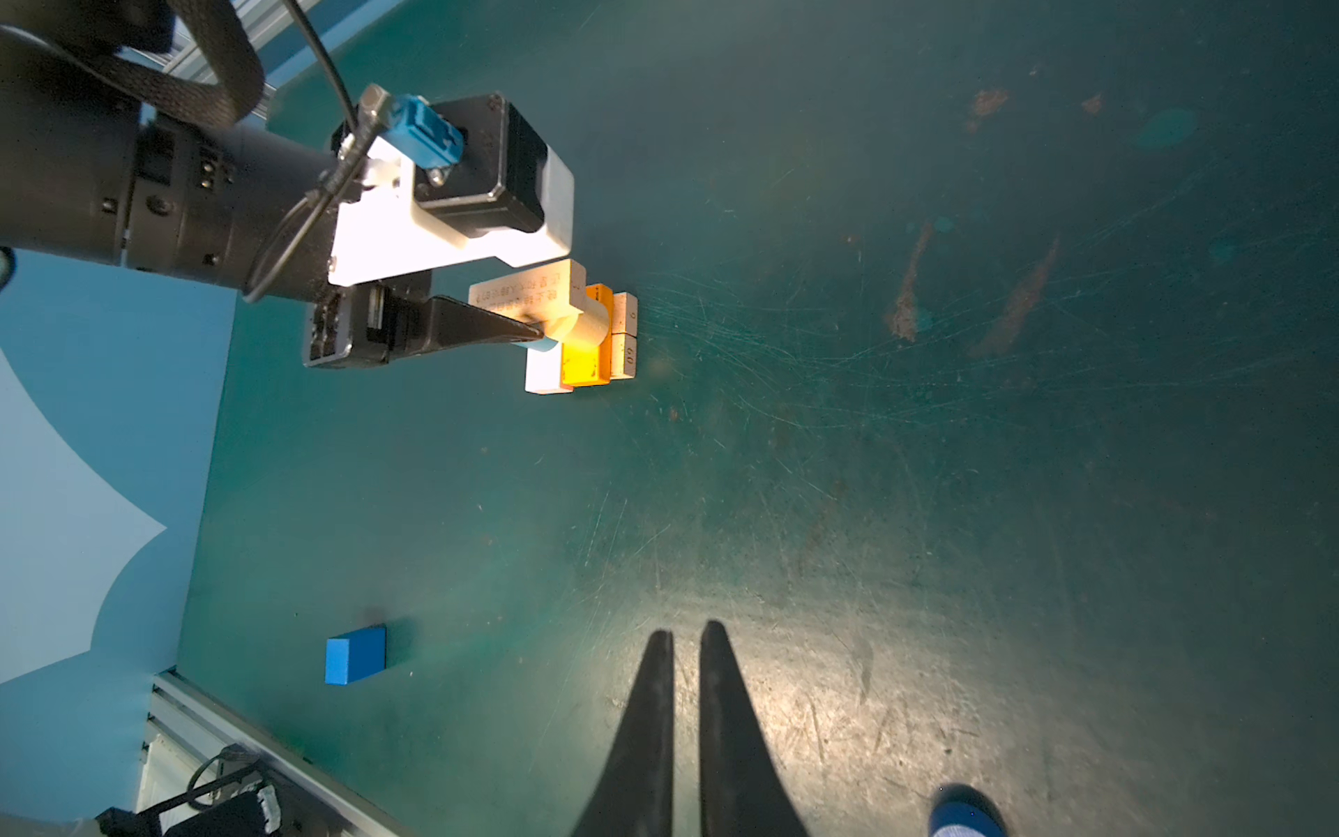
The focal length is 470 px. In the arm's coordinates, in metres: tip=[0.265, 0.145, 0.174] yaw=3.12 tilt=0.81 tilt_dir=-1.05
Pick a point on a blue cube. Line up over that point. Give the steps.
Blue cube: at (356, 652)
Going straight down, the gripper lands at: (825, 551)
Offset right in the image ≈ -0.351 m
Offset up in the image ≈ -0.086 m
Image right, in the arm's axes = (cos(yaw), sin(yaw)) = (cos(3.12), sin(3.12)) = (-1.000, 0.022)
Image up, in the arm's axes = (-sin(yaw), cos(yaw)) = (-0.022, -1.000)
Move = offset right × image right + offset up × image up = -0.351 × (-1.000, 0.022) + (-0.086) × (-0.022, -1.000) = (0.353, 0.078) m
Goal = tip + move = (0.265, 0.145) + (0.353, 0.078) = (0.618, 0.223) m
Distance to move = √(0.353² + 0.078²) = 0.362 m
Lined up before the move (within 0.02 m)? 0.362 ≥ 0.02, so no
